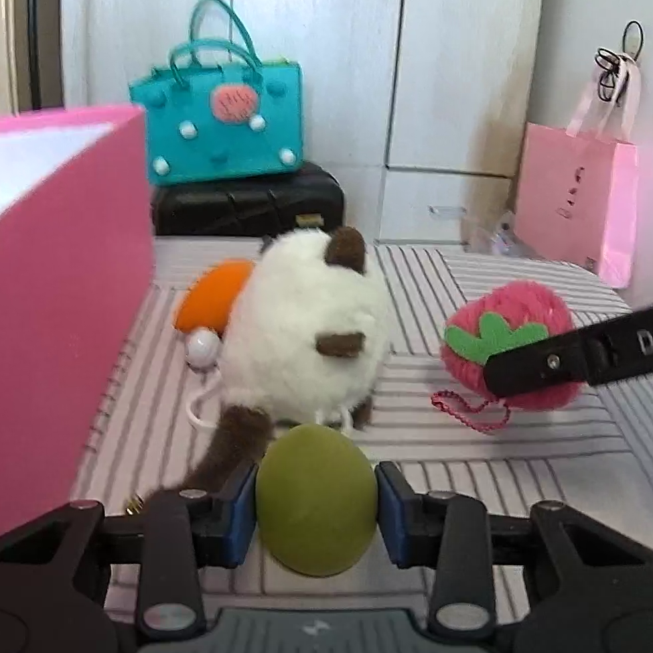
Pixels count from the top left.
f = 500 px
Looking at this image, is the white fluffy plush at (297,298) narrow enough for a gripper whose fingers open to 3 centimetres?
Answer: No
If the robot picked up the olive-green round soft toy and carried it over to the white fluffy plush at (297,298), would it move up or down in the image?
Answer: up
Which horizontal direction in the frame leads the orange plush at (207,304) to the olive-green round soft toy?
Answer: right
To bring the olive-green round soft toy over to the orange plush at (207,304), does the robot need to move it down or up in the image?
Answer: up
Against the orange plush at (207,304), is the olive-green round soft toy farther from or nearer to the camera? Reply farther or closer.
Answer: closer
